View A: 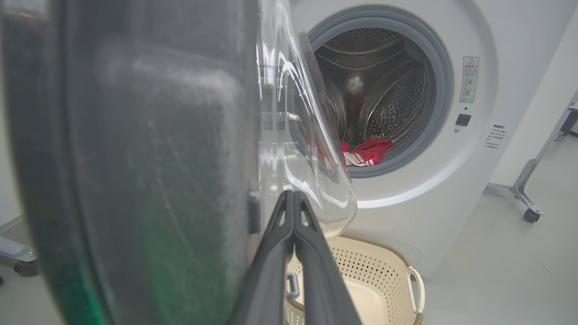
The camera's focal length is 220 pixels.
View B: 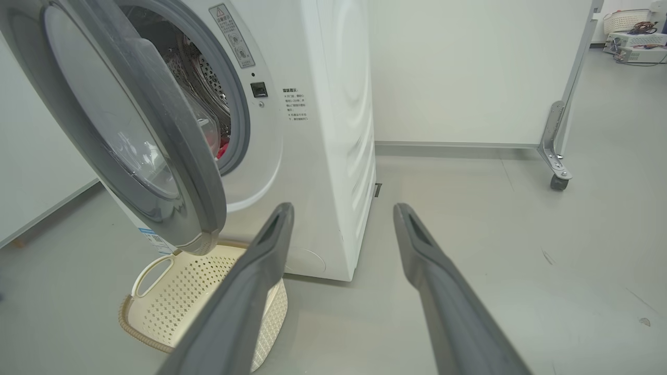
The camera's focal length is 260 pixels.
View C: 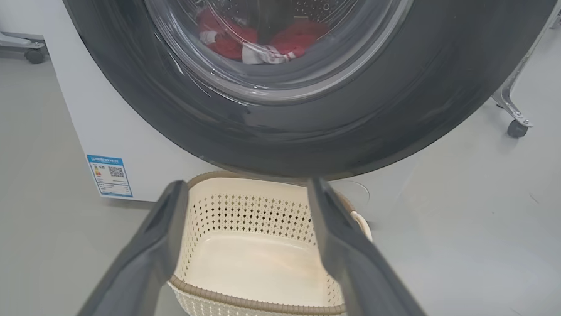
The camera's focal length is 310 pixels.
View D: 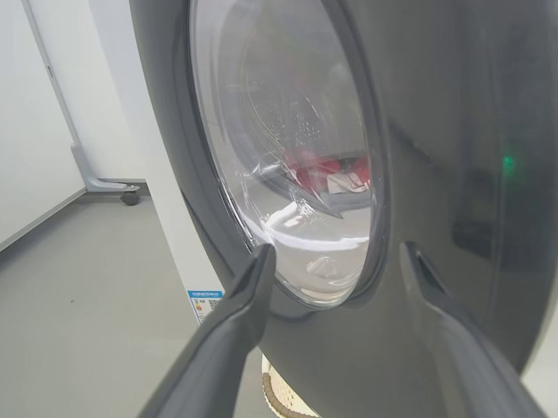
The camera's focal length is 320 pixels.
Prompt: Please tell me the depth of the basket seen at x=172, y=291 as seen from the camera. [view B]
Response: Around 56.6 cm

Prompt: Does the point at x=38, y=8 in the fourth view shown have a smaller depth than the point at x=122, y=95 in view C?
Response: No

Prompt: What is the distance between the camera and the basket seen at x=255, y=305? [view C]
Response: Around 35.3 cm

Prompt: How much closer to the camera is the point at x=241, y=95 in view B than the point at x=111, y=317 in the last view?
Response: 38.8 cm

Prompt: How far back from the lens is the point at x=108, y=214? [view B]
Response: Around 101.5 cm

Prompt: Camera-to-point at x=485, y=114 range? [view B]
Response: Around 82.7 cm

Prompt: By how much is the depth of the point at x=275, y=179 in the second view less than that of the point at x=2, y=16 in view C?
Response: 46.2 cm

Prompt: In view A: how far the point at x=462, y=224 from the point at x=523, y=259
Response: Around 47.3 cm

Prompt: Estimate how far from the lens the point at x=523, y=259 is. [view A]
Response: Around 70.3 cm

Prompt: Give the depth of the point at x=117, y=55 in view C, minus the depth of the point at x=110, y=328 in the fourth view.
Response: -37.4 cm

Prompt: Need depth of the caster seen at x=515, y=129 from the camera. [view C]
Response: Around 104.1 cm

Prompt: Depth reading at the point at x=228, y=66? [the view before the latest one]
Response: Around 43.6 cm

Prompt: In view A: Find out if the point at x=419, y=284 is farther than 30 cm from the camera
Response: Yes

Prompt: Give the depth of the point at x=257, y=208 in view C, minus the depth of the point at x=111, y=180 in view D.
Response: -74.7 cm

